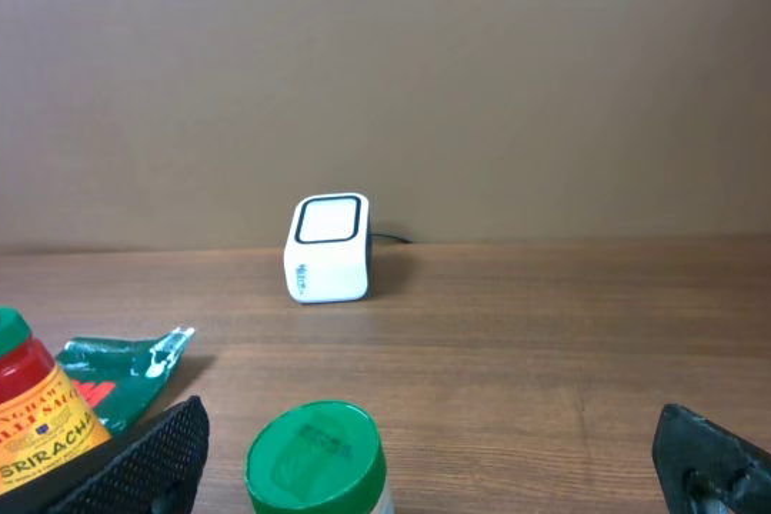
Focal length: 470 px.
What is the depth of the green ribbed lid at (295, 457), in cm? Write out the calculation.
Physical size ≈ 6.5 cm
Endpoints: (247, 457), (383, 457)
Apparent size = 383 - 247 = 136 px
Distance = focal length × physical size / apparent size = 470 × 6.5 / 136 = 22.5 cm
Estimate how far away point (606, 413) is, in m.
0.34
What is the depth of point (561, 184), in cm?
59.3
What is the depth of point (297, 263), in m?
0.50
